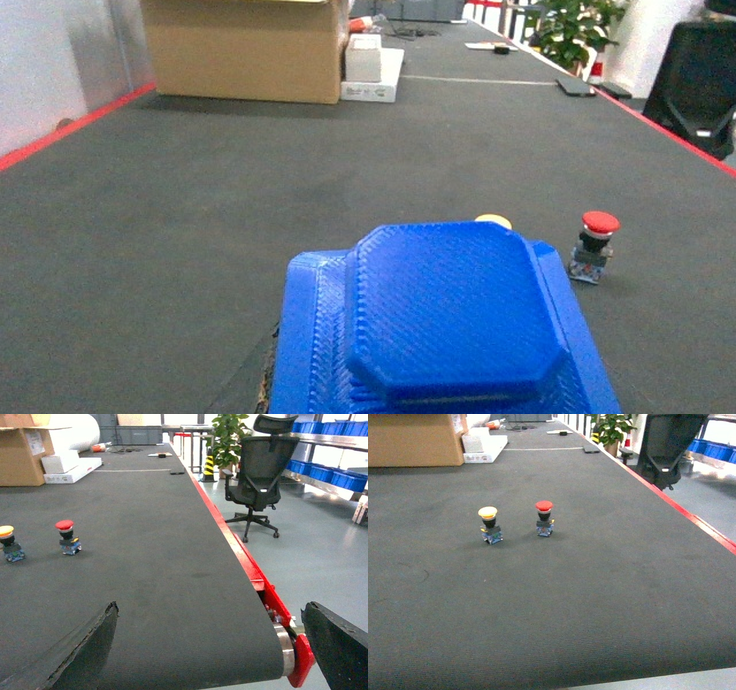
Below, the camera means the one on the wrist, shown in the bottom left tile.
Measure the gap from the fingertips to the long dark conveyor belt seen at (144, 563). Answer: 449 millimetres
